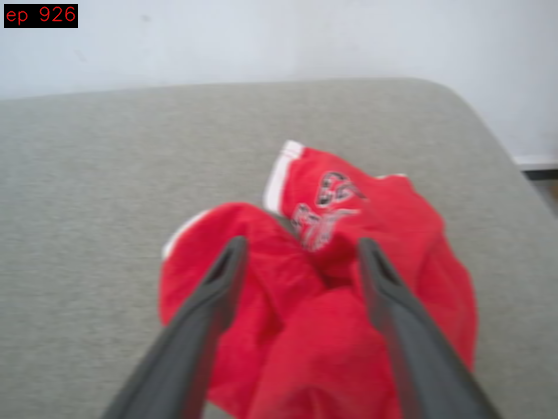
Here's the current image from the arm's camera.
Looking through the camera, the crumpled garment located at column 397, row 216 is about 16 cm away.
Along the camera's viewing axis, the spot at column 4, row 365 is 18 cm out.
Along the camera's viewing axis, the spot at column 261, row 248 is 16 cm out.
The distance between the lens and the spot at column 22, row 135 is 32 cm.
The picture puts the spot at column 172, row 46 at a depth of 45 cm.
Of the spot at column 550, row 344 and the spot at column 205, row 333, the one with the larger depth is the spot at column 550, row 344.
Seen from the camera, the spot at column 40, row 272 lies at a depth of 21 cm.
